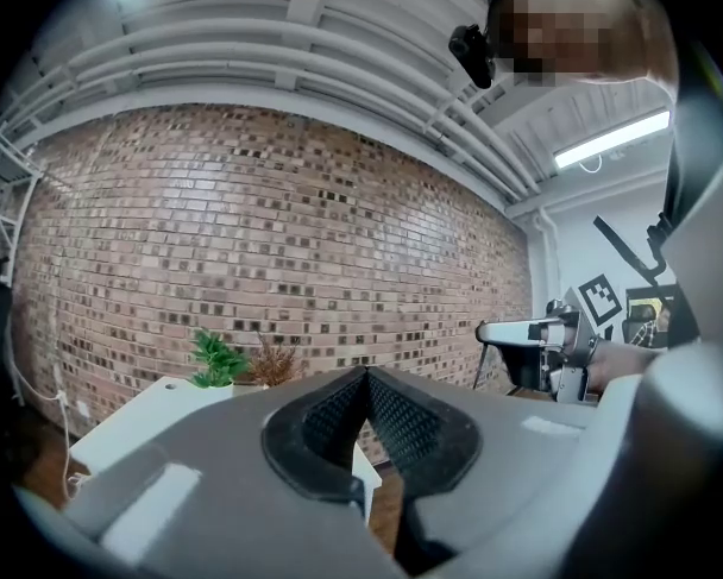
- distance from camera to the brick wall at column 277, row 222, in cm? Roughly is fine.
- 81 cm.
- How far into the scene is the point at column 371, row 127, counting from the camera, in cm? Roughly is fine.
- 107 cm.
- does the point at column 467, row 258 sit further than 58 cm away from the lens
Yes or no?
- Yes.
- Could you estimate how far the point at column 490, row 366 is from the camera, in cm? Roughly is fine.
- 149 cm.
